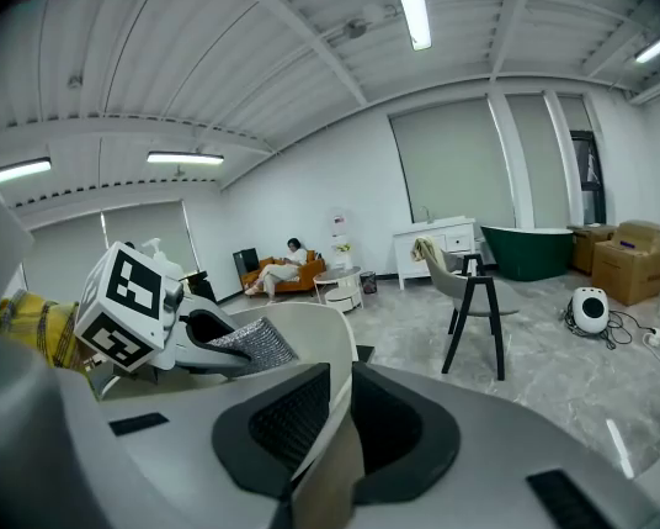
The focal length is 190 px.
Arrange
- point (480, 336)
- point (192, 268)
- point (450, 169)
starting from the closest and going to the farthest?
point (480, 336) → point (450, 169) → point (192, 268)

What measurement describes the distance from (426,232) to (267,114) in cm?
276.9

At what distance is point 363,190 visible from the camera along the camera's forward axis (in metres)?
2.799

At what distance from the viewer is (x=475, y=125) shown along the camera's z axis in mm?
1875

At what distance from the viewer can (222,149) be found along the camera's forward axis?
111.47 inches

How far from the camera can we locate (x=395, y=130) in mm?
2411

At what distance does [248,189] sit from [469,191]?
4196mm

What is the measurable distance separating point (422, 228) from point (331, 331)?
2228 mm

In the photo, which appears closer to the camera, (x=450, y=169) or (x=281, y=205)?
(x=450, y=169)

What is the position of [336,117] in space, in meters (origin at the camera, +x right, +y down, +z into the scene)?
(0.086, -2.258, 2.460)

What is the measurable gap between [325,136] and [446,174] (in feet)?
6.656

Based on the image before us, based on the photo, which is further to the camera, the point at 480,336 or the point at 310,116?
the point at 310,116

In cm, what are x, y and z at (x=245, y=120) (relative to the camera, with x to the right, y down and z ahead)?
(-125.2, -212.7, 224.9)

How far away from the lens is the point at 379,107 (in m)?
2.365

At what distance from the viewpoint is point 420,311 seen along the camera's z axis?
170.8 cm

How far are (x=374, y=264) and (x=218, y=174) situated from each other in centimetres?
399.8

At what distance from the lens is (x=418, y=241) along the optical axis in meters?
1.008

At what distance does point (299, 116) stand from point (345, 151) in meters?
0.922

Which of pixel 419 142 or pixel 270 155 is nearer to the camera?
pixel 419 142

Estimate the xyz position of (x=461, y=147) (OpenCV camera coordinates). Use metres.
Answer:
(1.840, -1.688, 2.065)

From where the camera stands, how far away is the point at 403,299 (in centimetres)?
209.2

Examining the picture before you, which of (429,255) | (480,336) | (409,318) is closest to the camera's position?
(429,255)

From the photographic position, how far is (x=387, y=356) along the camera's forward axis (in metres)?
1.223
